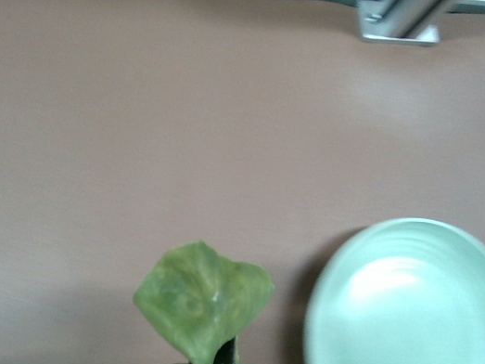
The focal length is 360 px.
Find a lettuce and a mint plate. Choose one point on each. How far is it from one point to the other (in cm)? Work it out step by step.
Lettuce: pixel (203, 300), depth ≈ 13.8 cm
Mint plate: pixel (416, 328), depth ≈ 30.2 cm
Offset across the image ≈ 17.4 cm
Depth offset = 30.2 - 13.8 = 16.4 cm
Straight-line distance = sqrt(offset across the image^2 + depth offset^2) = sqrt(17.4^2 + 16.4^2) = 23.9 cm
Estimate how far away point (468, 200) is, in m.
0.342
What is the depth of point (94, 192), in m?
0.274
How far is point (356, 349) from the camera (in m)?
0.286
